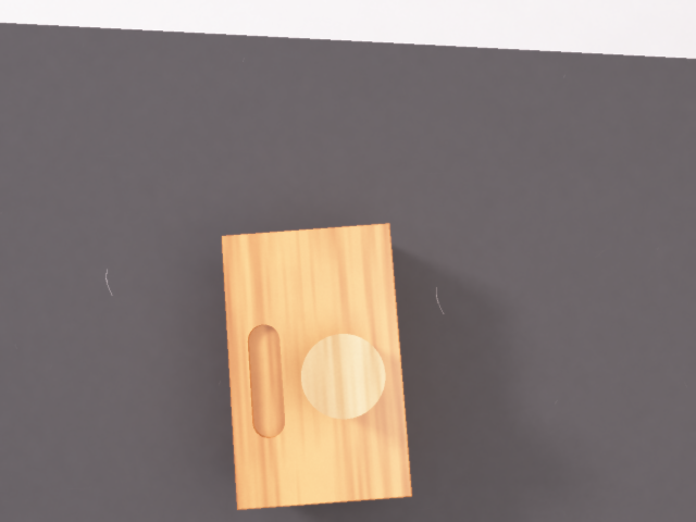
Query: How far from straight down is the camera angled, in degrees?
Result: 6
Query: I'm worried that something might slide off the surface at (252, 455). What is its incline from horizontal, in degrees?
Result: 0
